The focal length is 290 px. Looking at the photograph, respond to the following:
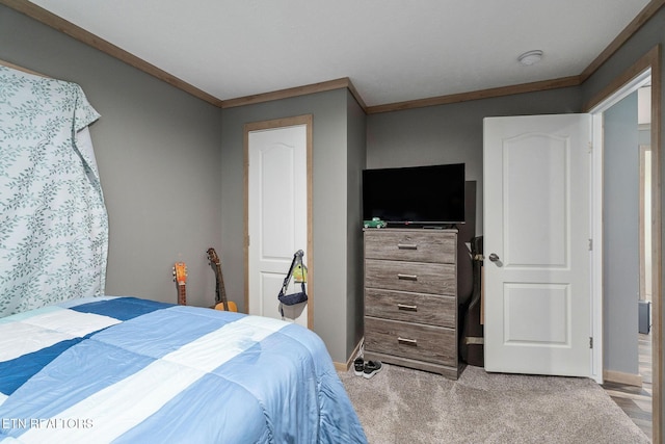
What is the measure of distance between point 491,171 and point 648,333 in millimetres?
2929

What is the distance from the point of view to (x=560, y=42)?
6.50 feet

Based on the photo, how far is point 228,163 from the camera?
305 centimetres

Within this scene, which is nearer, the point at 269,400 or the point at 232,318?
the point at 269,400

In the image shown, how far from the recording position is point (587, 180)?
233 cm

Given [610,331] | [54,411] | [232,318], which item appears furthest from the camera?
[610,331]

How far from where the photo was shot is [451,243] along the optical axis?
2400mm

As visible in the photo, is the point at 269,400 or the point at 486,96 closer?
the point at 269,400

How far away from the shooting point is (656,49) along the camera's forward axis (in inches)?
63.2

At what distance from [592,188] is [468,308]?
1.39m

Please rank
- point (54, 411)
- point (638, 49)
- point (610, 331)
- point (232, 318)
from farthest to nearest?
point (610, 331) > point (638, 49) > point (232, 318) > point (54, 411)

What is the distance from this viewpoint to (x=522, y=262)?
2438mm

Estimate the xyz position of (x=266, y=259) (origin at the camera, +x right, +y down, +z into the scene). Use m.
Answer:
(-0.65, 0.37, 2.88)

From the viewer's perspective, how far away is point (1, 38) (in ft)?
5.10

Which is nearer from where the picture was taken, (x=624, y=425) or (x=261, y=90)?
(x=624, y=425)

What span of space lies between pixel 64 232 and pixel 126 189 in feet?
1.63

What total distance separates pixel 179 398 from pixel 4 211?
161 cm

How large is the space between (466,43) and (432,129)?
103cm

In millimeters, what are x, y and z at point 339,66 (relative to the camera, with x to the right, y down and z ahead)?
(53, -1228, 2297)

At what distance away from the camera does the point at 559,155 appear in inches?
93.4

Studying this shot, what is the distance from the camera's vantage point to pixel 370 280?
8.66 ft

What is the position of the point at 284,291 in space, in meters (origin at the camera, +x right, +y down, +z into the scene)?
(-0.45, 0.65, 2.71)

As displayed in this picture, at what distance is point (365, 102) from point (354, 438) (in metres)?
2.81
